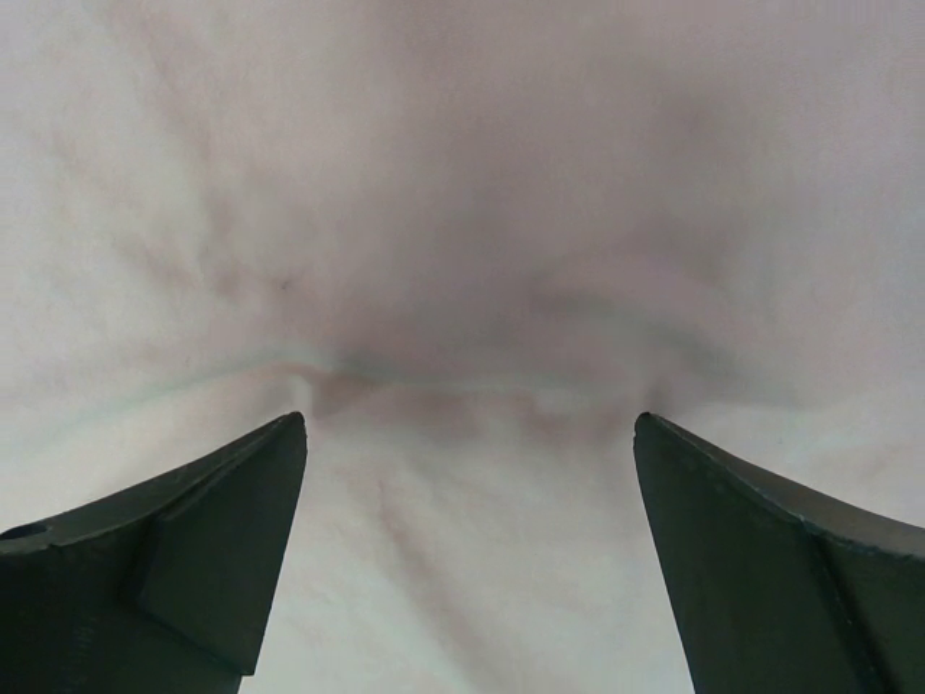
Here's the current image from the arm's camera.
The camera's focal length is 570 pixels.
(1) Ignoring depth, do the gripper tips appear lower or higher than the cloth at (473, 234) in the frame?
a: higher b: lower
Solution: b: lower
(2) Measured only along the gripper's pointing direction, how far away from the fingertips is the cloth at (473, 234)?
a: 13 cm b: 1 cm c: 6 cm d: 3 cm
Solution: d: 3 cm
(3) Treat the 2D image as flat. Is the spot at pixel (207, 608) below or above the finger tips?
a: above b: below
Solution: b: below
